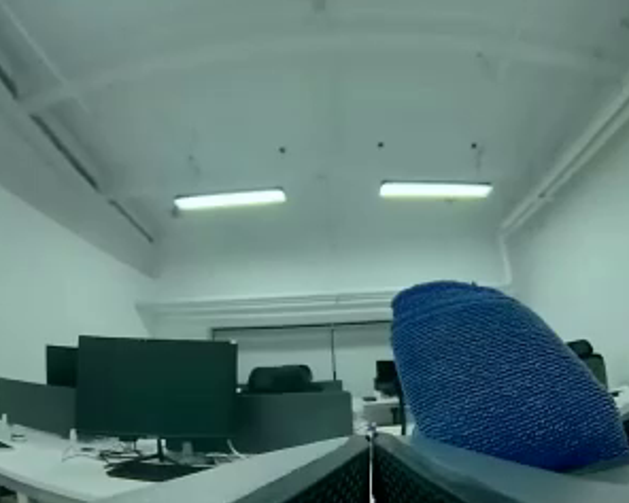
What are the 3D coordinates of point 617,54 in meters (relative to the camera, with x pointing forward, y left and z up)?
(1.811, -2.494, 1.791)

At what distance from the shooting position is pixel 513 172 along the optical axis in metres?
3.52

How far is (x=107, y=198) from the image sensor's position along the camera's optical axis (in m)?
3.83

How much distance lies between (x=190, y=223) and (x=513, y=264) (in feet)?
15.19

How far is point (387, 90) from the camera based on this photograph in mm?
2692

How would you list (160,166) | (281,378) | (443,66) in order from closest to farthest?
(281,378)
(443,66)
(160,166)

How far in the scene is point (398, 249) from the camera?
417.2 centimetres

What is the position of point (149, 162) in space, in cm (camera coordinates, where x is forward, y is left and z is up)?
(364.5, 195.5, 106.3)

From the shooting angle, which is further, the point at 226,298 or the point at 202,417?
the point at 226,298

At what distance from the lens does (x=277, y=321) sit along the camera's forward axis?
4155 millimetres

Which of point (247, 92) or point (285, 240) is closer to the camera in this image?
point (247, 92)

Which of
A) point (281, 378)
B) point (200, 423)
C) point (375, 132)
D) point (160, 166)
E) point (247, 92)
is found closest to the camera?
point (200, 423)

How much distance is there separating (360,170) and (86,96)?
116.33 inches

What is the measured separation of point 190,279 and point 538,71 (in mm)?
4791

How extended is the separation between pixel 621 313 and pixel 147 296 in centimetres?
565.6

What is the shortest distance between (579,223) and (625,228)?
581 mm

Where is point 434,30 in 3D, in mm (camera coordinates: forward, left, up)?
(2092, -853, 1704)

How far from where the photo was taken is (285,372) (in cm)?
203.6

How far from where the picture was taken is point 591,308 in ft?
7.76

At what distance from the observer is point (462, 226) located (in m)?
4.13

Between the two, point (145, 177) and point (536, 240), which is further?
point (145, 177)

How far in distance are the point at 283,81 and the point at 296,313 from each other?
8.859ft

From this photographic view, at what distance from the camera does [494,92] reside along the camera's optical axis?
99.86 inches
